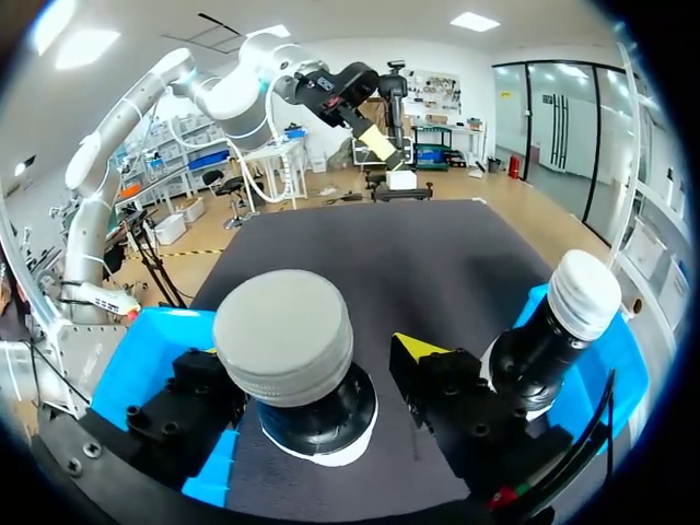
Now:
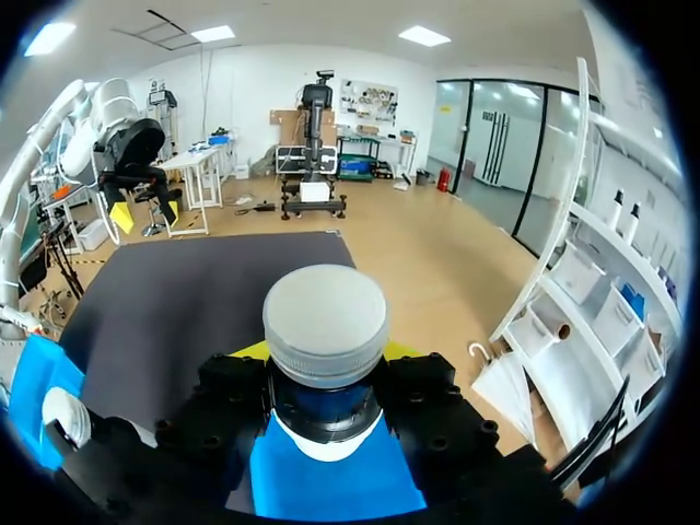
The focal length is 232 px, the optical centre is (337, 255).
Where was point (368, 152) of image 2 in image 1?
[440, 141]
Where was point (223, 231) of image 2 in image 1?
hidden
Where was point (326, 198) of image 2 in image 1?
[413, 186]
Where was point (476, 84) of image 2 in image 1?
[530, 67]
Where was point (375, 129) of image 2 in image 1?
[444, 118]
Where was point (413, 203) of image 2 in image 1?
[489, 191]
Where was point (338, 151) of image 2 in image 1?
[413, 141]
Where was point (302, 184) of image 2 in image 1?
[388, 173]
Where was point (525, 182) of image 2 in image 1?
[591, 164]
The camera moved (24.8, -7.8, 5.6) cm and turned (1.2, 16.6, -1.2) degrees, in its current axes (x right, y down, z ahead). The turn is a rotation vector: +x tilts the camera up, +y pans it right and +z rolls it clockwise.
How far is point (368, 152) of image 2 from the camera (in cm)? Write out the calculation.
Same point in image 1: (440, 141)
Lens distortion: too large to triangulate
Estimated depth ≈ 384.9 cm
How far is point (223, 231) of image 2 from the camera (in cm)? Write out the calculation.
Same point in image 1: hidden, so can't triangulate
Estimated depth ≈ 210.4 cm
